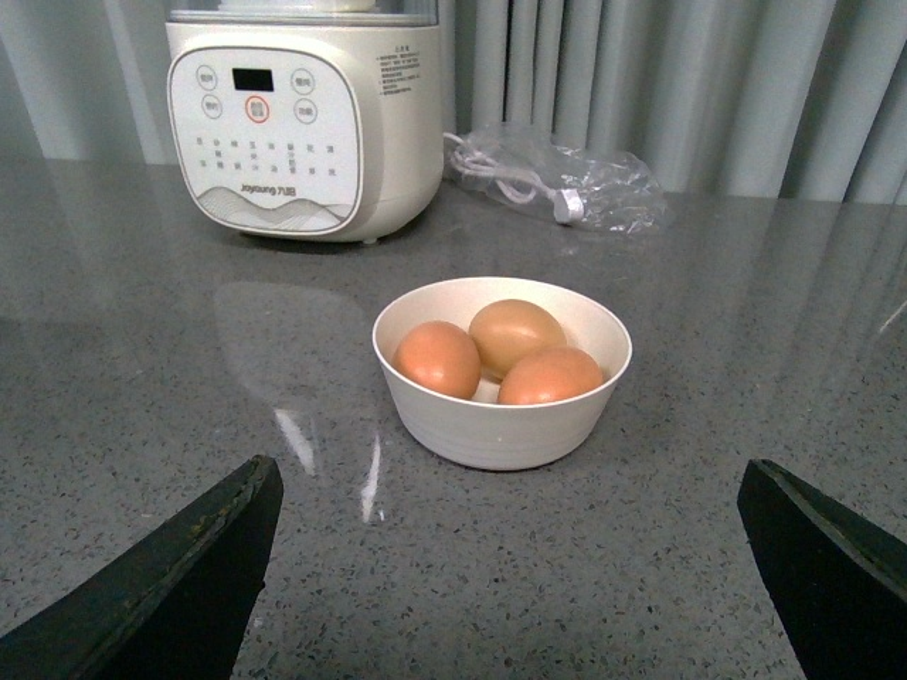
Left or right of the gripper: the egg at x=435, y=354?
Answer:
Left
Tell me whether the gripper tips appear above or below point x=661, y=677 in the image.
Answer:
Above
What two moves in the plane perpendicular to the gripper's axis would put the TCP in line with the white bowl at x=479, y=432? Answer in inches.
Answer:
0.1in to the right, 2.9in down
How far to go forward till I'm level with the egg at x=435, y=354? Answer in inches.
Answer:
5.8in
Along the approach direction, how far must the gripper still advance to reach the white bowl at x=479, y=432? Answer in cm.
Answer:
10.3cm
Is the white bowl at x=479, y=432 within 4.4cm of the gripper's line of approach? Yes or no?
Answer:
No
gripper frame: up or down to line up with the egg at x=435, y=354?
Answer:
Down
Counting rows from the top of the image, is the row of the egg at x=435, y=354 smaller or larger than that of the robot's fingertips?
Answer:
Smaller
